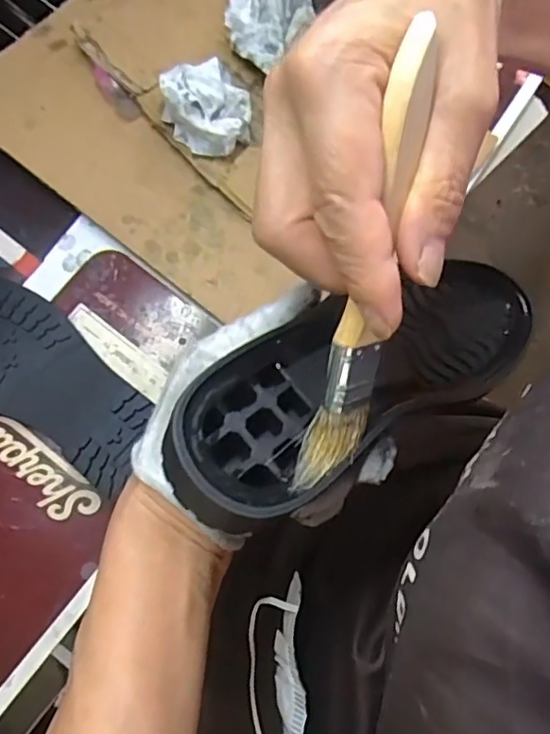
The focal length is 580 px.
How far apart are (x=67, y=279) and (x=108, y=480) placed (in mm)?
142

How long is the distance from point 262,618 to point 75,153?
12.88 inches

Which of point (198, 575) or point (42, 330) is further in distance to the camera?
point (42, 330)

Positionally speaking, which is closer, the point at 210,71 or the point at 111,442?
the point at 111,442

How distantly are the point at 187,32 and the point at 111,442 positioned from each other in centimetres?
32.7

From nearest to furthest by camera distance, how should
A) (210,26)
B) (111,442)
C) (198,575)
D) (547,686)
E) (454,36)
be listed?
(547,686)
(454,36)
(198,575)
(111,442)
(210,26)

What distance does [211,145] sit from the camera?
1.296 feet

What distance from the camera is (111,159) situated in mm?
402

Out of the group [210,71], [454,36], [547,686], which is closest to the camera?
[547,686]

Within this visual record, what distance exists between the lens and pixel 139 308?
15.47 inches

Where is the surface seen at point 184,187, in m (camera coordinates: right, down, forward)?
(-0.063, -0.125, 0.404)

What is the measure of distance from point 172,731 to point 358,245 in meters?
0.187

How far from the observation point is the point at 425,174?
0.176 m

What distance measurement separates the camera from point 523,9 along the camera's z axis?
0.694 feet

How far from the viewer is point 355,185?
16.5 cm

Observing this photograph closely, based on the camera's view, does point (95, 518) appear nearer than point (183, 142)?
Yes

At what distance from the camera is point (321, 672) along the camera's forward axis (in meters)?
0.326

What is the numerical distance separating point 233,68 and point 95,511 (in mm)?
332

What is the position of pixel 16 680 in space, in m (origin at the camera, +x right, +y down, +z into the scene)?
(-0.152, 0.184, 0.340)

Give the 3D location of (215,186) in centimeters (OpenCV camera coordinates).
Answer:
(-4.1, -12.6, 40.4)

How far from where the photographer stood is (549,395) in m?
0.198

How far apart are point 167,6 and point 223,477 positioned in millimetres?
421

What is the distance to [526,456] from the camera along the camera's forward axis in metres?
0.178
